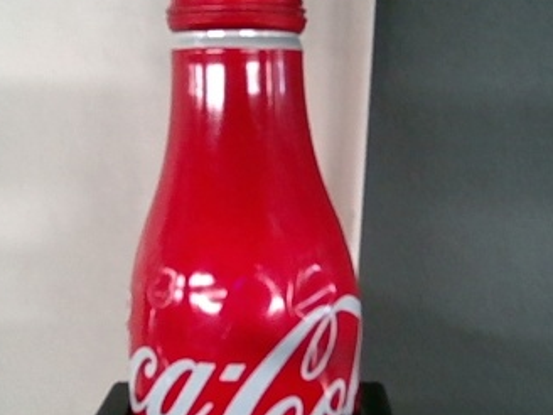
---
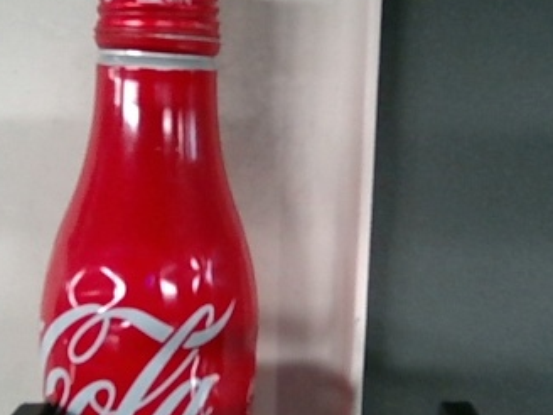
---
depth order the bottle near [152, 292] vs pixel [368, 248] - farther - Pixel [368, 248].
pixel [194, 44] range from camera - 13.6 cm.
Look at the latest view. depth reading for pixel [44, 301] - 14.6 cm.
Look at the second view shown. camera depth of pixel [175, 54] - 13.4 cm.
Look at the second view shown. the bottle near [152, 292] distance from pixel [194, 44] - 5.2 cm.
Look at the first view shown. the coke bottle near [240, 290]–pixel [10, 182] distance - 11.6 cm.
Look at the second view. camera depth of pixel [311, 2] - 17.5 cm.
